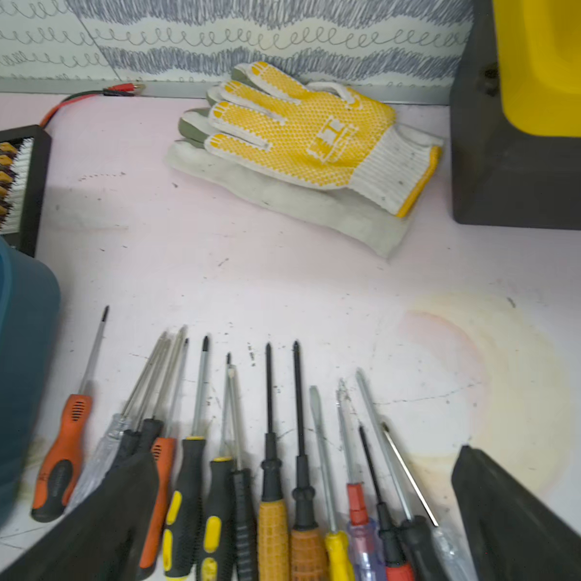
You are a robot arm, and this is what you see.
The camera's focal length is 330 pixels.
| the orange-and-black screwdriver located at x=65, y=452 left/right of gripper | left |
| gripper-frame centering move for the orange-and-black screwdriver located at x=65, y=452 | 18 cm left, then 13 cm down |
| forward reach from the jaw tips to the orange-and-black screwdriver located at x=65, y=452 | 11 cm |
